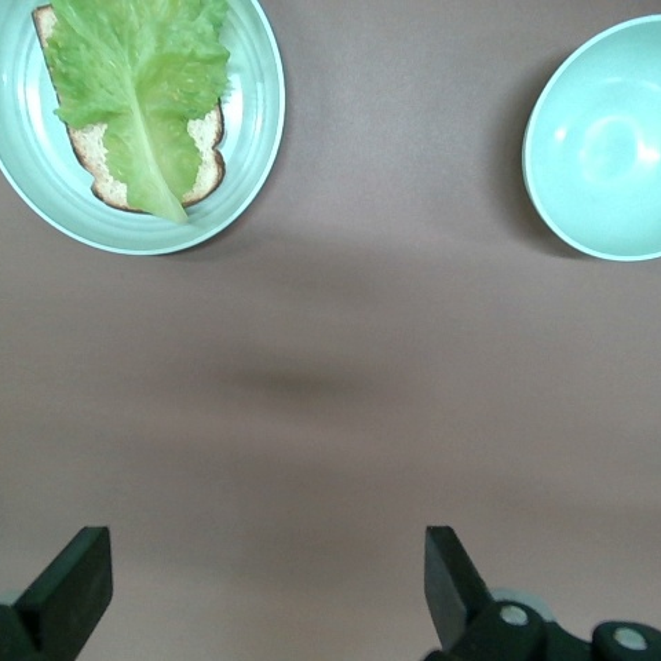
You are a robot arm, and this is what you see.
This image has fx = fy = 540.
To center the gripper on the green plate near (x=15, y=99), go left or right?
Looks like left.
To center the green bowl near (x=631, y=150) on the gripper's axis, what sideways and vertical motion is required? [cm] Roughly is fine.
To center the green bowl near (x=631, y=150) on the tool axis, the gripper moves 22 cm to the right and 17 cm up.
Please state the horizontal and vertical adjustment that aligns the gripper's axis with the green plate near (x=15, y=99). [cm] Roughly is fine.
It's 18 cm to the left and 20 cm up in the gripper's frame.
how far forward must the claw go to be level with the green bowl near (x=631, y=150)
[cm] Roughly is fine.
Something like 20 cm.
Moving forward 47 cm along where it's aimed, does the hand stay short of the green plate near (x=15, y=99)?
no
